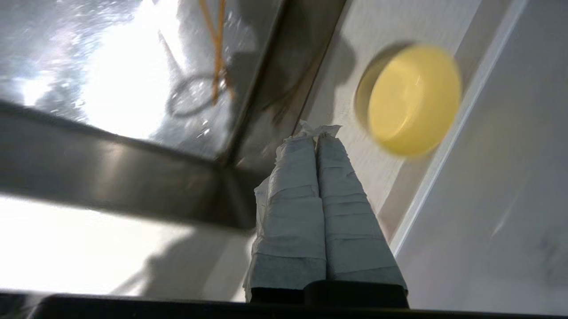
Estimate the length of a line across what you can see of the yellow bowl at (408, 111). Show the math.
Real size ≈ 12.1 cm
Edge pixels: (389, 152), (439, 49)
Size in pixels = √((439 − 389)² + (152 − 49)²) = 114 px
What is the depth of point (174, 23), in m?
0.444
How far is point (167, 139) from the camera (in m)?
0.483
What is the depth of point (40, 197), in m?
0.266
